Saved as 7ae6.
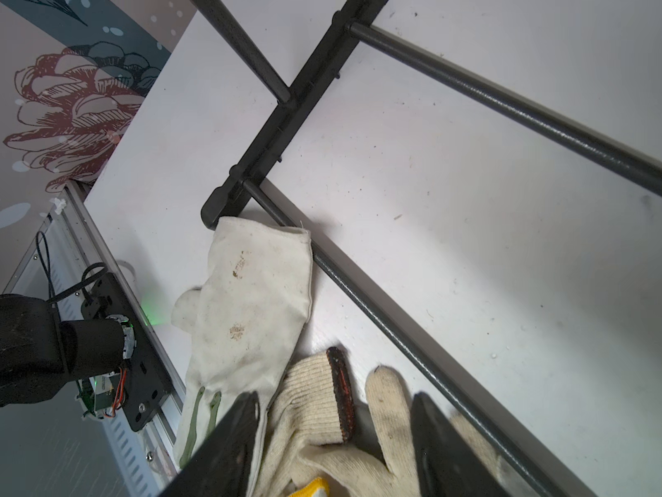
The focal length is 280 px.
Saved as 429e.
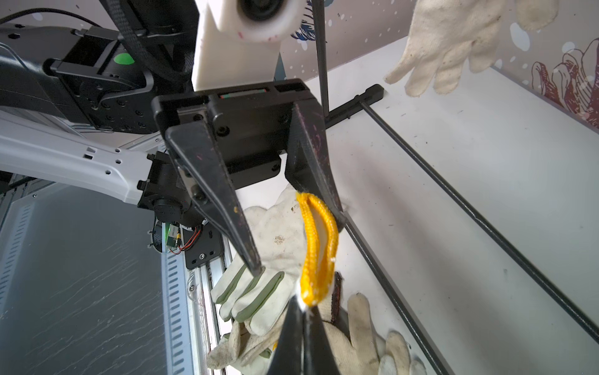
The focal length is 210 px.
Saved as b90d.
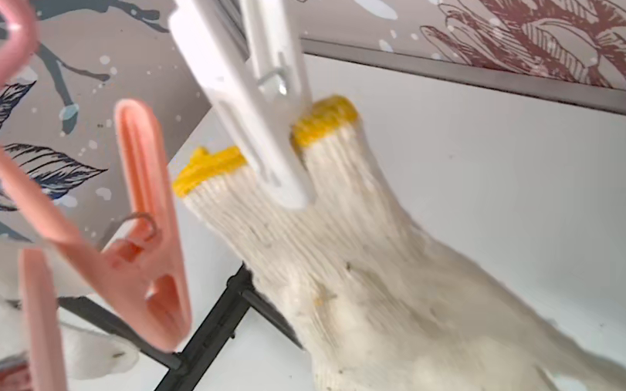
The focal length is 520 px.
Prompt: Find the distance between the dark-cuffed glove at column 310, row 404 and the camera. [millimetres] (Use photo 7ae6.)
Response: Approximately 244 mm.

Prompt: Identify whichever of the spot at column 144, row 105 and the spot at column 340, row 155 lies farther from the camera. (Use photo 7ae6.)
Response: I think the spot at column 144, row 105.

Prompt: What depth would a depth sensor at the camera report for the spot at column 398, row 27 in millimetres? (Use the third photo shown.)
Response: Estimated at 650 mm.

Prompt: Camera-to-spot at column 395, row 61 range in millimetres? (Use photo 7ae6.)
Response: Roughly 275 mm.

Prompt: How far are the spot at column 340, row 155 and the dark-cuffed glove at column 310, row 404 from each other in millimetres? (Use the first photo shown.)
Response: Around 221 mm, point to point.

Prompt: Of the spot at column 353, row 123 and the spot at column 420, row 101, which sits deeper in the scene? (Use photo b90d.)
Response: The spot at column 420, row 101 is further.

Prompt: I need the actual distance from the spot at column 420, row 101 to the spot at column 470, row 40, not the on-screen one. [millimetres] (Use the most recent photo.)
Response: About 83 mm apart.

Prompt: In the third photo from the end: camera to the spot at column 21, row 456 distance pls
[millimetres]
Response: Somewhere near 418 mm.

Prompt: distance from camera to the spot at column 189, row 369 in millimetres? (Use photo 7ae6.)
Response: Looks like 311 mm.

